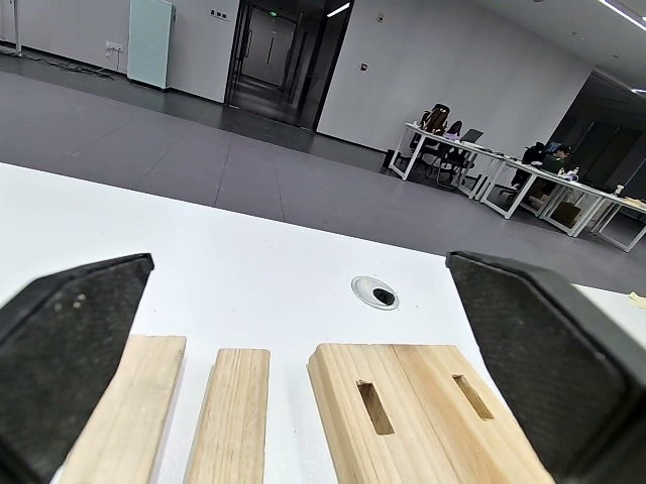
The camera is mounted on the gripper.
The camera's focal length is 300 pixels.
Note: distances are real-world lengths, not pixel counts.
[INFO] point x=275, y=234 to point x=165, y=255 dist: 15.0 cm
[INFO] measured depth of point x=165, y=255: 31.7 cm
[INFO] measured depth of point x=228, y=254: 35.2 cm
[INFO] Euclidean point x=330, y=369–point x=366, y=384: 2.8 cm
